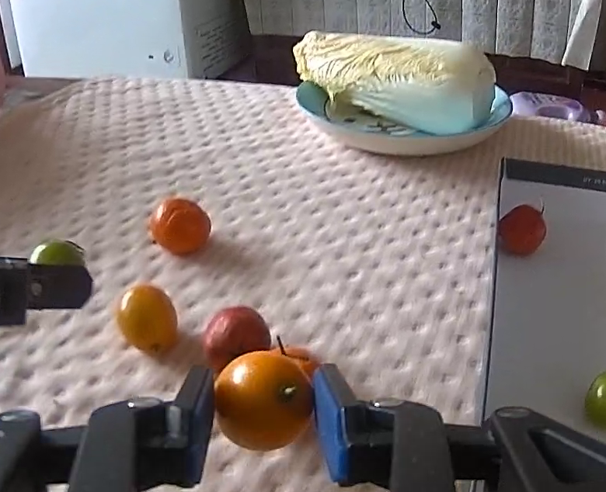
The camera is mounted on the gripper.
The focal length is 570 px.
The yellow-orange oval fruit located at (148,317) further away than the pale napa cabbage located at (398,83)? No.
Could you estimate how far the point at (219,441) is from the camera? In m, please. I'd estimate 0.25 m.
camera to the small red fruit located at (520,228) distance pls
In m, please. Looks like 0.35 m.
